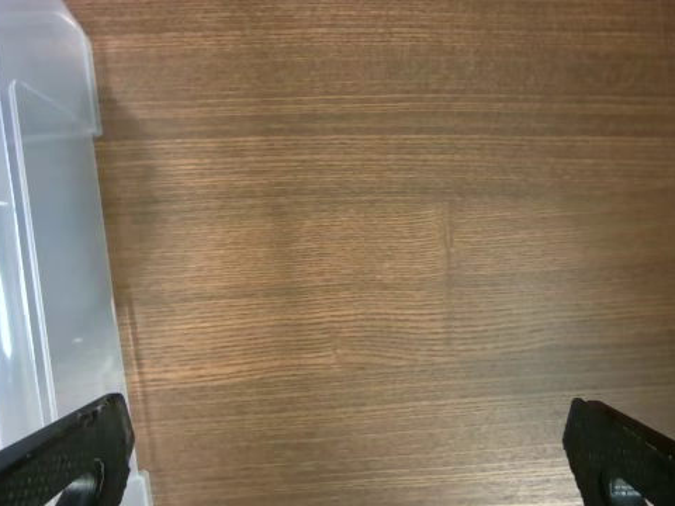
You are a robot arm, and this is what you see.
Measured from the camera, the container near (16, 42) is 165 millimeters away.
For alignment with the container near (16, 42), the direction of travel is left.
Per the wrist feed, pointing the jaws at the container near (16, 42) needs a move up.
